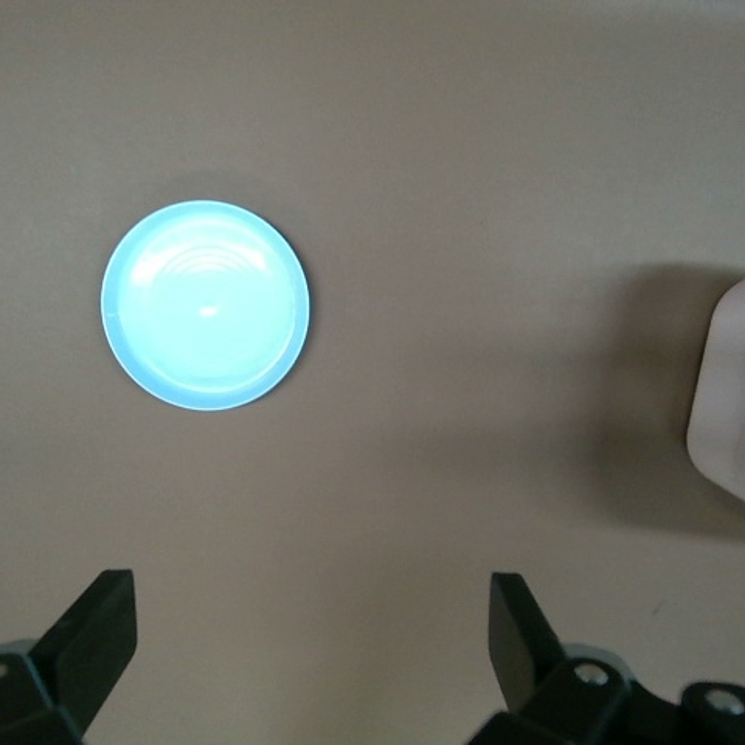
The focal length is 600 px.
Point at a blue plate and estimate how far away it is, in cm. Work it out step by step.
Position in the image: (207, 304)
Edges: (101, 306), (309, 306)
Apparent size = 309 − 101 = 208 px
True size ≈ 18.5 cm
Distance from the camera = focal length × true size / apparent size = 600 × 18.5 / 208 = 53.4 cm
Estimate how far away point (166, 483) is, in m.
0.576
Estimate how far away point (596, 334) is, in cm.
56.2
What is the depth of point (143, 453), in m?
0.572
